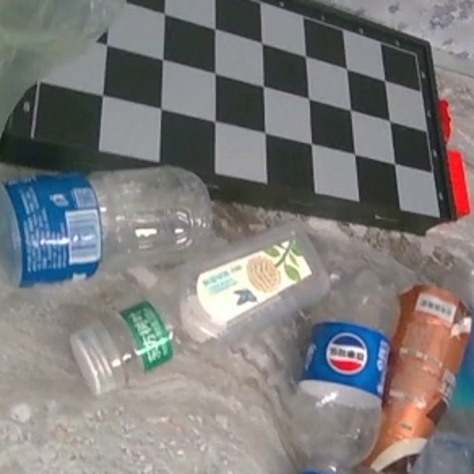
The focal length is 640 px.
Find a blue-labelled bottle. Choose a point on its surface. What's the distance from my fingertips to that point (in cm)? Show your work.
Where the fingertips would meet: pixel (268, 461), depth ≈ 9.3 cm
Blue-labelled bottle: pixel (51, 228), depth ≈ 34.4 cm
Ahead = object depth - fingertip depth = 34.4 - 9.3 = 25.1 cm
Right of the fingertips ≈ -11.4 cm
Down from the fingertips ≈ -3.2 cm
Total distance = √(ahead² + right² + down²) = √(25.1² + (-11.4)² + (-3.2)²) = 27.8 cm
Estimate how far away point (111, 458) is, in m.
0.38
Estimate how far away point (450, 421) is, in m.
0.48
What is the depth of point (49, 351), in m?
0.38
